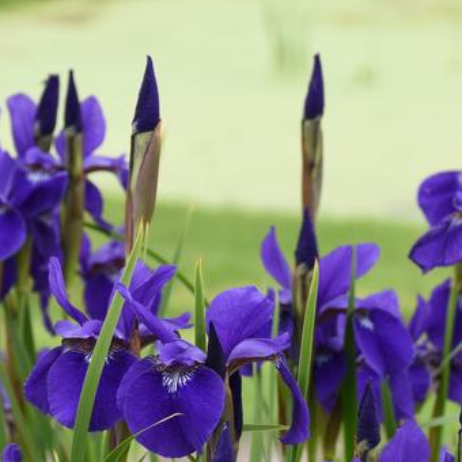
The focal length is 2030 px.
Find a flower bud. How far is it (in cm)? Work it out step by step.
Pixel: (75, 184)
Edges: (69, 279), (72, 72)
Apparent size = sqrt((72 - 69)^2 + (279 - 72)^2) = 207 px
Actual size: about 10.3 cm
Distance = focal length * actual size / apparent size = 2030 * 10.3 / 207 = 101.0 cm
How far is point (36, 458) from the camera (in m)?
1.04
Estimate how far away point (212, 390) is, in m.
0.75
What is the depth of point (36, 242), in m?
1.04
